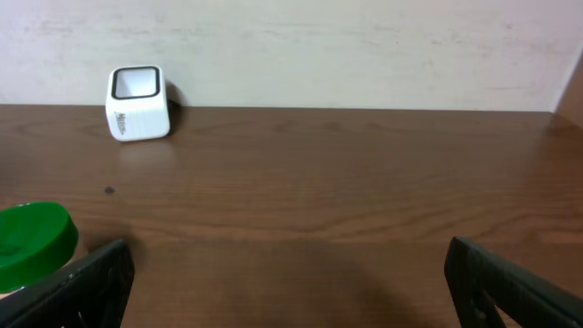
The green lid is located 8 in from the end effector's fingertips.
